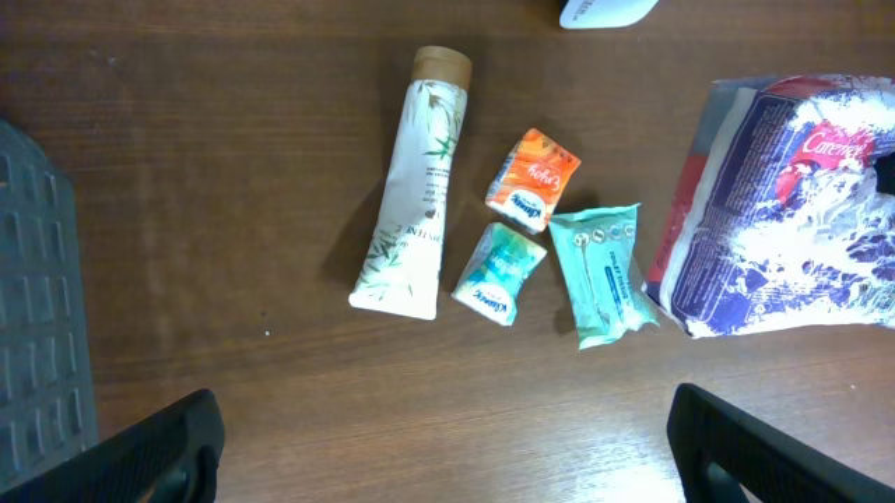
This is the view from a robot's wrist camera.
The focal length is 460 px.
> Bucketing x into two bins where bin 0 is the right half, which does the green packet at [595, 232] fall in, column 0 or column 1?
Column 0
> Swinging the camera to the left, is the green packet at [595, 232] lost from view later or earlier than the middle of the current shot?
Earlier
